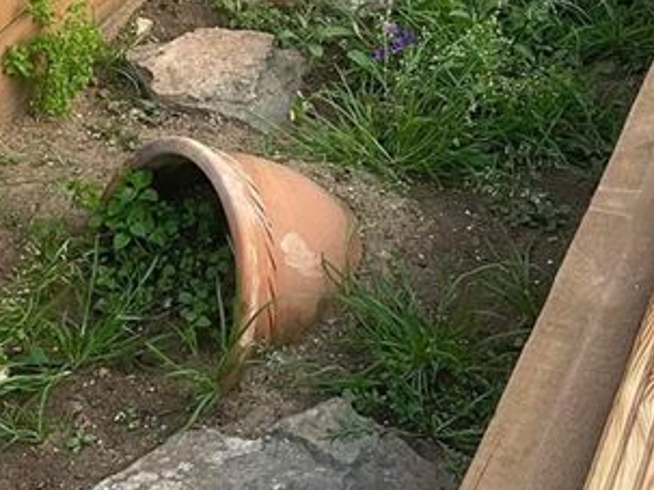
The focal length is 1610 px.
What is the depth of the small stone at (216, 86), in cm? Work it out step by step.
Opposite edges: (127, 51), (300, 92)
Actual size ≈ 33.3 cm
Size in pixels = √((300 - 127)² + (92 - 51)²) = 178 px
Distance = focal length × actual size / size in pixels = 1610 × 33.3 / 178 = 301.2 cm
